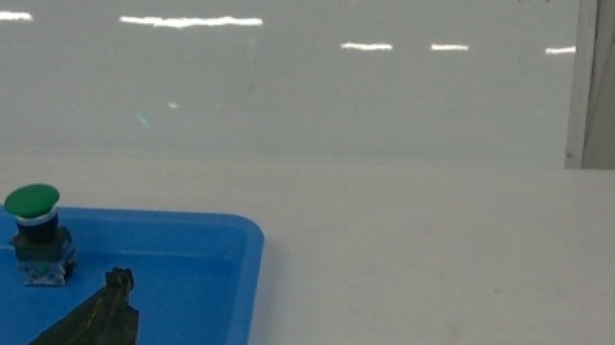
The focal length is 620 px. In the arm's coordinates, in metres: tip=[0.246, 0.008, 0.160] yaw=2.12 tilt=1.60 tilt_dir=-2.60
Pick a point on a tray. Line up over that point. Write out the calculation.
Tray: pixel (196, 291)
Spot straight below the gripper: below the image
Gap right in the image ≈ -0.113 m
Gap up in the image ≈ 0.307 m
Image right, in the arm's axes = (cos(yaw), sin(yaw)) = (cos(2.12), sin(2.12)) = (-0.522, 0.853)
Image up, in the arm's axes = (-sin(yaw), cos(yaw)) = (-0.853, -0.522)
Move = gap right · image right + gap up · image up = -0.113 · (-0.522, 0.853) + 0.307 · (-0.853, -0.522) = (-0.203, -0.257) m
New position = tip + move = (0.246, 0.008) + (-0.203, -0.257) = (0.043, -0.249) m
Distance to move = √((-0.203)² + (-0.257)²) = 0.328 m
Already lined up (within 0.02 m)? 0.328 ≥ 0.02, so no
